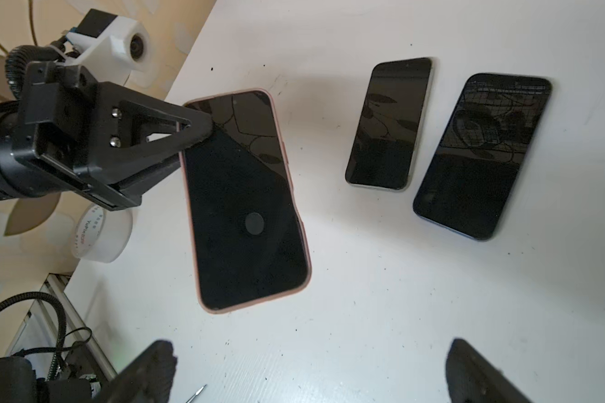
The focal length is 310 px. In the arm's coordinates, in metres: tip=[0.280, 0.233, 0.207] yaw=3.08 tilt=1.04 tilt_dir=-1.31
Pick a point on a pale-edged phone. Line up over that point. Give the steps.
Pale-edged phone: pixel (389, 122)
Where the gripper would land: (423, 356)
Gap right in the picture ≈ 0.005 m, ignoring height (the point only appears left of the landing spot because of the viewpoint)
Gap up in the picture ≈ 0.212 m
Picture right, in the arm's axes = (cos(yaw), sin(yaw)) = (cos(3.08), sin(3.08)) = (-0.998, 0.062)
Picture up, in the arm's axes = (-sin(yaw), cos(yaw)) = (-0.062, -0.998)
Move = gap right × picture right + gap up × picture up = 0.005 × (-0.998, 0.062) + 0.212 × (-0.062, -0.998) = (-0.018, -0.211) m
Target = tip + move = (0.280, 0.233) + (-0.018, -0.211) = (0.262, 0.022) m
Length of the move = √((-0.018)² + (-0.211)²) = 0.212 m
Lined up already (within 0.02 m)? 0.212 ≥ 0.02, so no
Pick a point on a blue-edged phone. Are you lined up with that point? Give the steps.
Blue-edged phone: pixel (482, 154)
Where the gripper would land: (423, 356)
Gap right in the picture ≈ 0.080 m
Gap up in the picture ≈ 0.148 m
Picture right, in the arm's axes = (cos(yaw), sin(yaw)) = (cos(3.08), sin(3.08)) = (-0.998, 0.062)
Picture up, in the arm's axes = (-sin(yaw), cos(yaw)) = (-0.062, -0.998)
Move = gap right × picture right + gap up × picture up = 0.080 × (-0.998, 0.062) + 0.148 × (-0.062, -0.998) = (-0.089, -0.143) m
Target = tip + move = (0.280, 0.233) + (-0.089, -0.143) = (0.191, 0.090) m
Length of the move = √((-0.089)² + (-0.143)²) = 0.168 m
Lined up (within 0.02 m)? 0.168 ≥ 0.02, so no
